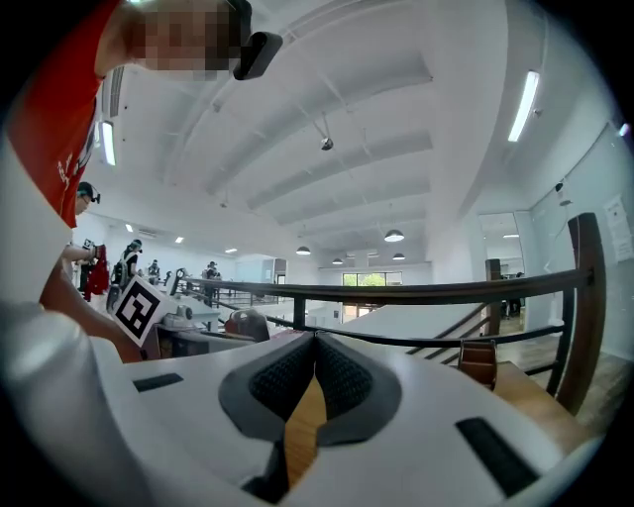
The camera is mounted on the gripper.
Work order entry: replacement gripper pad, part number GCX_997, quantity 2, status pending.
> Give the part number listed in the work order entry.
GCX_997
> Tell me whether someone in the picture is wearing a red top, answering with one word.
Yes
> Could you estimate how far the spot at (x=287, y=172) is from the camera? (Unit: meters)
3.63 m.
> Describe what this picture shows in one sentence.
A fisheye view over a pale gripper with two dark, textured fingers shows a large white room with a dark railing, hanging lamps, a person in a red top at the left and more people in the background.
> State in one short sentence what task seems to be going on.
A gripper is being held or moved near a railing with nothing clearly in its grasp, so the exact task isn't clear.
